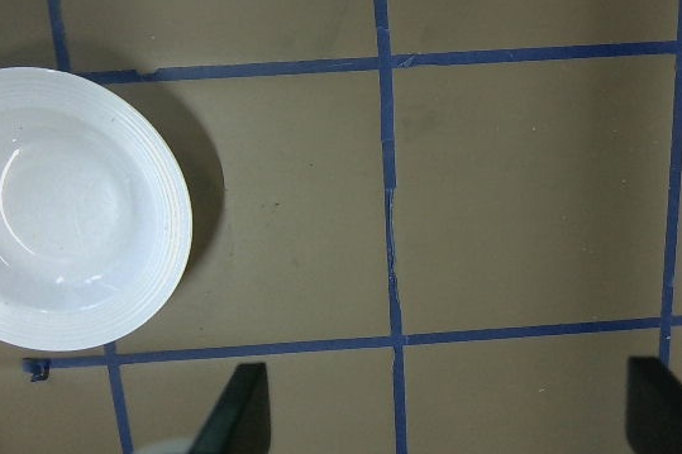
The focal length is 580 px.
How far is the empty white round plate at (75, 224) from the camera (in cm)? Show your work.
True span ≈ 21.3 cm
Opposite edges: (92, 82), (92, 347)
Span in pixels = 347 - 82 = 265 px
Depth = focal length · true span / span in pixels = 580 · 21.3 / 265 = 46.6 cm
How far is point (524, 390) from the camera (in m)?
0.529
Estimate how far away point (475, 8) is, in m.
0.454
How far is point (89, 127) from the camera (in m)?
0.434
